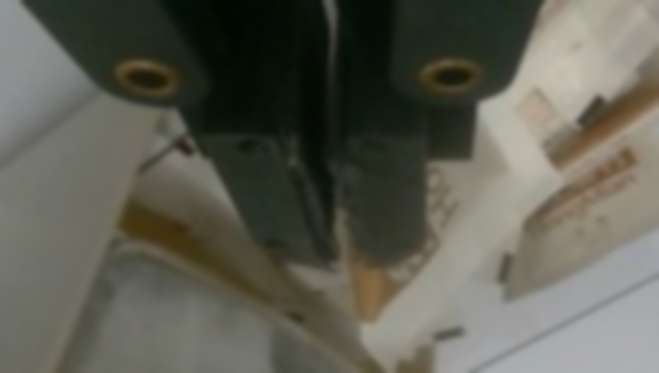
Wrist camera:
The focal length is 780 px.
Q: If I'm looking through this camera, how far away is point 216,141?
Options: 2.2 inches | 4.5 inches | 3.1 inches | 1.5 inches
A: 3.1 inches
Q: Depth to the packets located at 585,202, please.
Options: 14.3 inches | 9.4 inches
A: 9.4 inches
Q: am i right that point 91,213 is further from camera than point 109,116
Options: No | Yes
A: No
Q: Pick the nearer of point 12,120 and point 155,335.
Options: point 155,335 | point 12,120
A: point 155,335
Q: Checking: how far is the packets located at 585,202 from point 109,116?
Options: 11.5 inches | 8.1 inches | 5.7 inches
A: 5.7 inches
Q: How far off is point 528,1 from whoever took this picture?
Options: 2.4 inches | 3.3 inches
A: 2.4 inches
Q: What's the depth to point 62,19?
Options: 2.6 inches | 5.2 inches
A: 2.6 inches
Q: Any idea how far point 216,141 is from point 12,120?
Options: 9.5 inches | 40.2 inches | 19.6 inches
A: 9.5 inches
